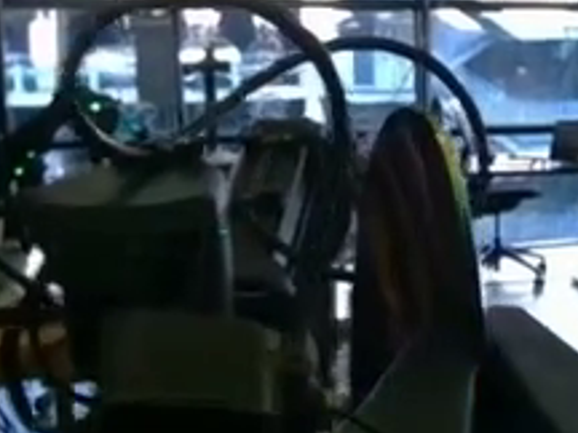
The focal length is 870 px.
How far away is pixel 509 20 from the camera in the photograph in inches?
193.00

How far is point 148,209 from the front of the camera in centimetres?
27.2

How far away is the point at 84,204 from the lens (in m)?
0.274

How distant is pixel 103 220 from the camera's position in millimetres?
271

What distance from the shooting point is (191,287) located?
282 millimetres

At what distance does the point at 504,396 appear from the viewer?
0.087 meters

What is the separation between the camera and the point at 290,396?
23.4 centimetres

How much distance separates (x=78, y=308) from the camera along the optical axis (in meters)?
0.283
